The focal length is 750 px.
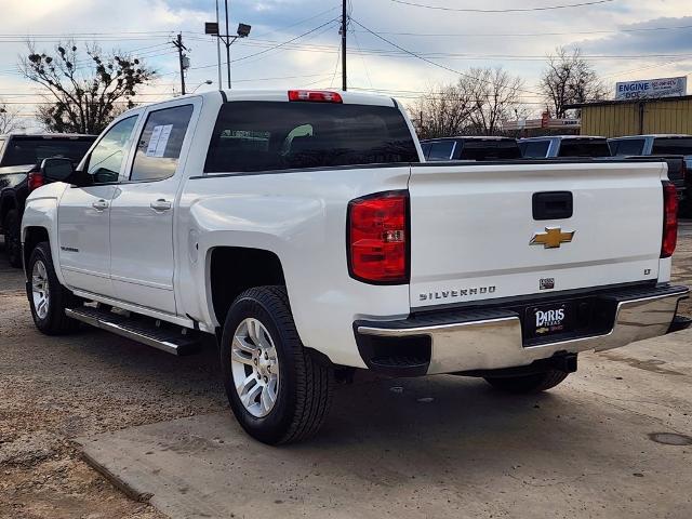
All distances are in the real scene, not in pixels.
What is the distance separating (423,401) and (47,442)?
2.27m

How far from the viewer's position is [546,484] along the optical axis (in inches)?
140

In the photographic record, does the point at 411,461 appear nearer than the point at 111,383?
Yes

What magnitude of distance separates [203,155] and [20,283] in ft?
21.1

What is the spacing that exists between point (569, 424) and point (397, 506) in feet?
5.07

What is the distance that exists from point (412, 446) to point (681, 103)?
29122mm

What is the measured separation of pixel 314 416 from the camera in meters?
3.82

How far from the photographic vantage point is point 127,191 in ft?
17.1

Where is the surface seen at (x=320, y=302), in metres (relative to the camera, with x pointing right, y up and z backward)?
(-0.12, -0.20, -3.46)

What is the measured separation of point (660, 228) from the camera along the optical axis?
160 inches

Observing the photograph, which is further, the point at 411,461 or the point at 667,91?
the point at 667,91

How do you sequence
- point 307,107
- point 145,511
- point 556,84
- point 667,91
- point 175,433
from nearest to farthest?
point 145,511, point 175,433, point 307,107, point 667,91, point 556,84

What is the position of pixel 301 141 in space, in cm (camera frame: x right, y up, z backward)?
(-30, 79, -502)

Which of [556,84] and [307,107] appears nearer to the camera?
[307,107]

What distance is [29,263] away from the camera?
23.1 feet

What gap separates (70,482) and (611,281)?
289 cm

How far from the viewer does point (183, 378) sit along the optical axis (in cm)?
543

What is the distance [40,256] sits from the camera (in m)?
6.72

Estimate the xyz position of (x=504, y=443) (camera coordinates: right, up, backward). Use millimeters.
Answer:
(866, -1008, -4102)

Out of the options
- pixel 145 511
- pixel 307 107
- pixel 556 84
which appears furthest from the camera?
pixel 556 84

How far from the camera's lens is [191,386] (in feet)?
17.2

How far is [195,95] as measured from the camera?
490 centimetres

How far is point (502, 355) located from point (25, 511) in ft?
7.39
